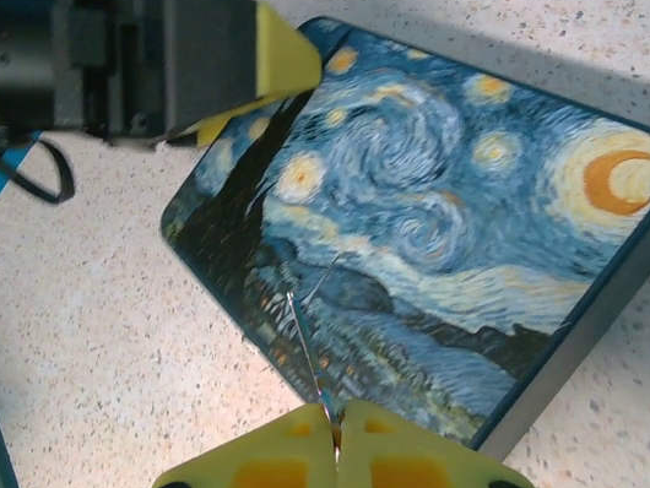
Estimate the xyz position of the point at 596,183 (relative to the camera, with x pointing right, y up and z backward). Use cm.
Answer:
(7.8, 1.7, -13.6)

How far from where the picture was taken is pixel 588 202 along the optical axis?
0.443 feet

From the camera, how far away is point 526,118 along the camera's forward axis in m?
0.153

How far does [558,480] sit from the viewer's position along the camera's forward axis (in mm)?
178

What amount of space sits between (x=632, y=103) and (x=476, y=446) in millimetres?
174

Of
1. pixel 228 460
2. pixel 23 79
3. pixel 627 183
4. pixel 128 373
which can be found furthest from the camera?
pixel 128 373

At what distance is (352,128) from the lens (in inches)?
7.41

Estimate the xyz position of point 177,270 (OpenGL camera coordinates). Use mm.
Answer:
(-100, -18, -326)

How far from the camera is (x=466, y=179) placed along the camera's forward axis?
0.514ft

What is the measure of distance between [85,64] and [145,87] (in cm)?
2.1

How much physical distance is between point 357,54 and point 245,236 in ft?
0.290

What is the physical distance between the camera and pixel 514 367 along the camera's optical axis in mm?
130

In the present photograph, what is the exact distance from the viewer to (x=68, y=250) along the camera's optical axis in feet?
1.323

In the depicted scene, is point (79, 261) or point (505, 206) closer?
point (505, 206)

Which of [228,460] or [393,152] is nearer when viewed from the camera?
[228,460]

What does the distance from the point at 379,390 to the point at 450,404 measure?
22mm

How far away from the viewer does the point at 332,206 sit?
7.12 inches

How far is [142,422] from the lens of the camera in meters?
0.294

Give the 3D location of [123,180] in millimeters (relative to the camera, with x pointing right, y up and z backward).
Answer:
(-167, 52, -398)

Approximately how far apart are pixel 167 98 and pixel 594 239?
14.9 centimetres

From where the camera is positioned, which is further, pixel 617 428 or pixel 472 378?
pixel 617 428

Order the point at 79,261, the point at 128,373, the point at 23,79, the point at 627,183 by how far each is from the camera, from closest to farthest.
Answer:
1. the point at 627,183
2. the point at 23,79
3. the point at 128,373
4. the point at 79,261

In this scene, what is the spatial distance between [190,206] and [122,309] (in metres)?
0.157
